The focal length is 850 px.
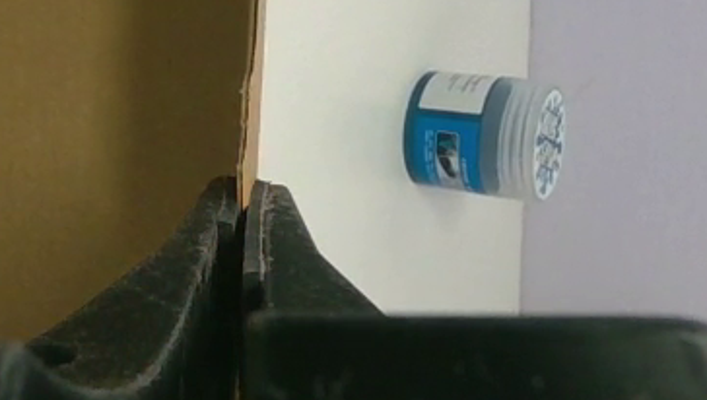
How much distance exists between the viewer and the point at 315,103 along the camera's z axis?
0.366 metres

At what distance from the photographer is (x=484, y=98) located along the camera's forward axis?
0.438 metres

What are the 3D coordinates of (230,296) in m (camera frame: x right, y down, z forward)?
(-0.014, 0.010, 0.093)

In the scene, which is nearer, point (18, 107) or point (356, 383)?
point (356, 383)

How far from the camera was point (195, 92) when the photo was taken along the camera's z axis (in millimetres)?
179

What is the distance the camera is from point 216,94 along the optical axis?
17.8cm

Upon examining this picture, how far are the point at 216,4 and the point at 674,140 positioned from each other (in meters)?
0.489

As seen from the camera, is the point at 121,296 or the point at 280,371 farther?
the point at 121,296

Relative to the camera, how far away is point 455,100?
0.443 m

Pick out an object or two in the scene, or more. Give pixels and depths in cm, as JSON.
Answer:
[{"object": "small round tin", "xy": [480, 136], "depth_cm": 43.3}]

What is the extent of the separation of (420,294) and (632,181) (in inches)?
8.10

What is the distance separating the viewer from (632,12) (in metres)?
0.582

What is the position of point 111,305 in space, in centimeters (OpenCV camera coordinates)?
(-2.6, 1.1, 8.9)

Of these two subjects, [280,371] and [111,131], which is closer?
[280,371]

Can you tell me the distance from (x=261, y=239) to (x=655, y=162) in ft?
1.780

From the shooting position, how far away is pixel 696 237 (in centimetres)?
60.9

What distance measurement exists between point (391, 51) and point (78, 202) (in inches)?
10.25

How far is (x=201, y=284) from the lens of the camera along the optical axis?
9.7 cm
